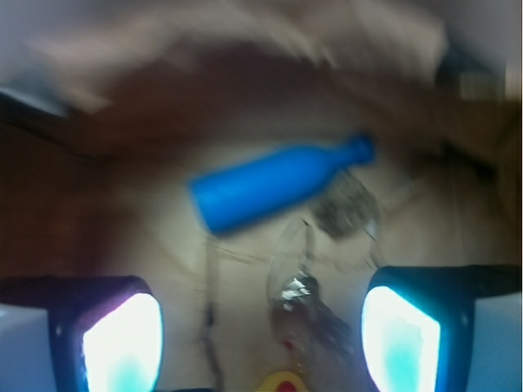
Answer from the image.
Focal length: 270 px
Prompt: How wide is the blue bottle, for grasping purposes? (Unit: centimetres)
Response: 3.0 cm

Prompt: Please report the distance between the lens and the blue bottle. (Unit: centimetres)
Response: 14.3 cm

